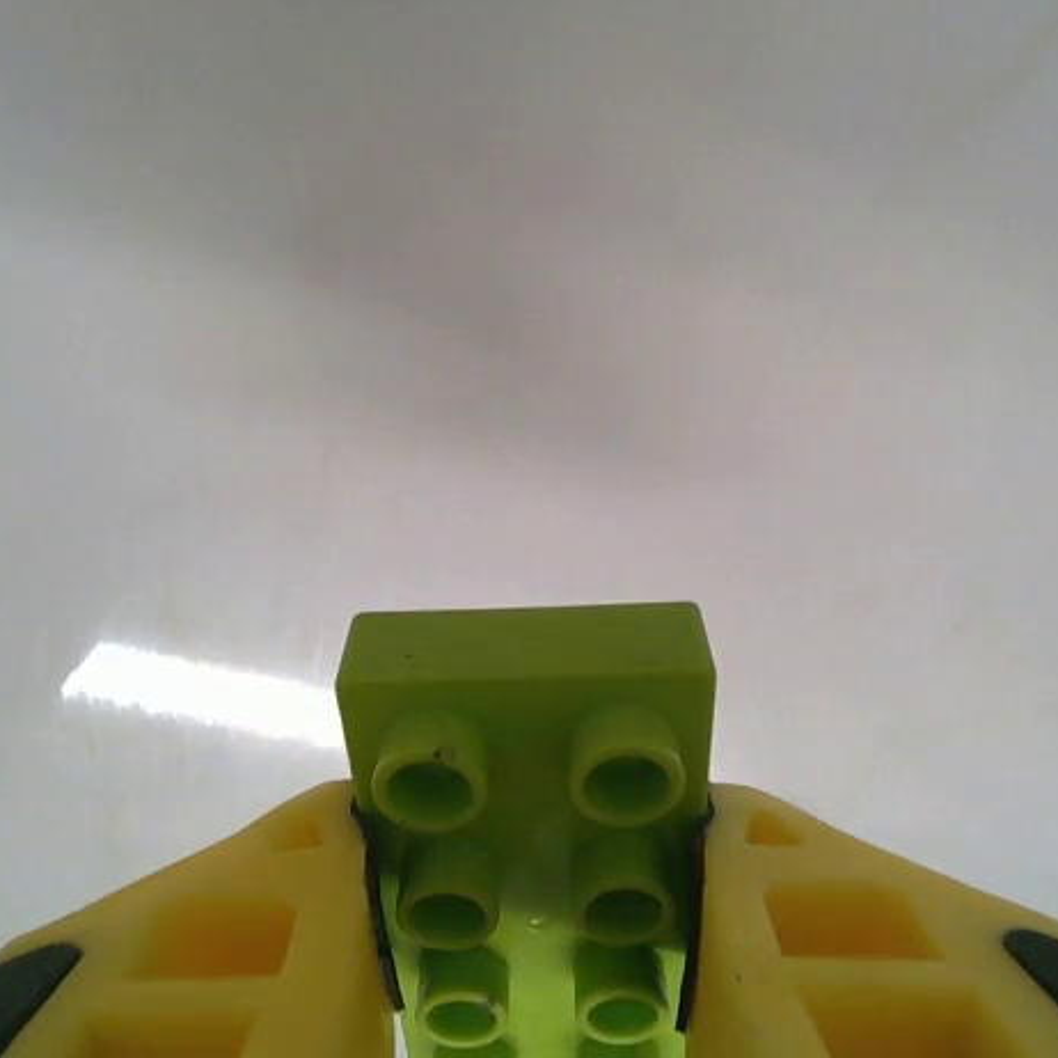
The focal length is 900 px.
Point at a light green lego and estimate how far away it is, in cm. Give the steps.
Position in the image: (527, 743)
Edge pixels: (369, 830), (699, 830)
Apparent size = 699 - 369 = 330 px
True size ≈ 3.1 cm
Distance = focal length × true size / apparent size = 900 × 3.1 / 330 = 8.5 cm
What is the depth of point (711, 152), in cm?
17.5
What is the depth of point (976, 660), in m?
0.22
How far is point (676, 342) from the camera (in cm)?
18.4
